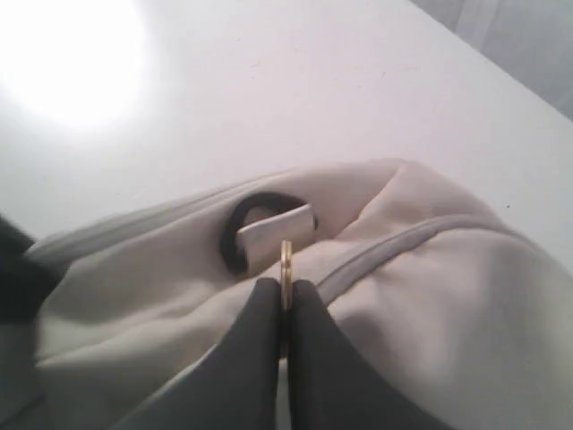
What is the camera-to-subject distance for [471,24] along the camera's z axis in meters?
0.674

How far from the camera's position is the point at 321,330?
0.295 feet

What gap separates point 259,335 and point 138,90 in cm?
51.8

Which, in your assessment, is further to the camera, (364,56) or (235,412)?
(364,56)

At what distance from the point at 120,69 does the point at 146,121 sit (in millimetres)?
112

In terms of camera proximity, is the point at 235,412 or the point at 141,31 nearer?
the point at 235,412

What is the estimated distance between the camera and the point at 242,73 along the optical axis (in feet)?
1.881

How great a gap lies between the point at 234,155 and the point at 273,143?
0.154ft

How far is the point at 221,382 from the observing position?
0.070 m

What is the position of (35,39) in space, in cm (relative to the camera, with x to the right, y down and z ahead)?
(-34.4, -21.4, 61.3)

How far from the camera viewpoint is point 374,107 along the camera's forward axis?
1.765 ft

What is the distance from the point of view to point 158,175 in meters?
0.463

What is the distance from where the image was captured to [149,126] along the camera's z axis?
1.666ft

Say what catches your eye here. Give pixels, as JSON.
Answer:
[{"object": "black D-ring", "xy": [232, 233]}]

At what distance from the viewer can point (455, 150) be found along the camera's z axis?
19.42 inches

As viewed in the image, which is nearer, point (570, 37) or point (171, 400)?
point (171, 400)

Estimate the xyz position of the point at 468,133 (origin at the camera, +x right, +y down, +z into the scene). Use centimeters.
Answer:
(21.1, -7.1, 51.0)

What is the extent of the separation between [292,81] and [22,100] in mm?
326
